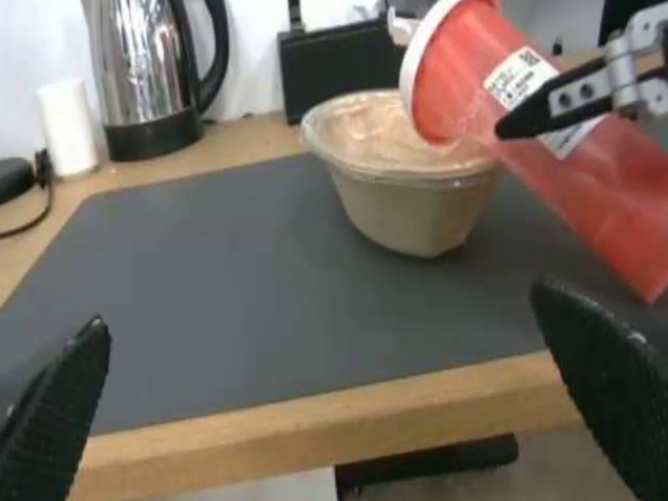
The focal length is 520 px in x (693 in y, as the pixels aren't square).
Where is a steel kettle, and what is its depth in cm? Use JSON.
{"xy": [153, 90], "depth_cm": 72.4}
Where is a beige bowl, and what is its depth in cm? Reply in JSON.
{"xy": [416, 195], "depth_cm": 33.3}
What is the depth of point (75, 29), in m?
0.825
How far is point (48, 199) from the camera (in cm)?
65.4
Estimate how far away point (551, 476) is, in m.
1.316
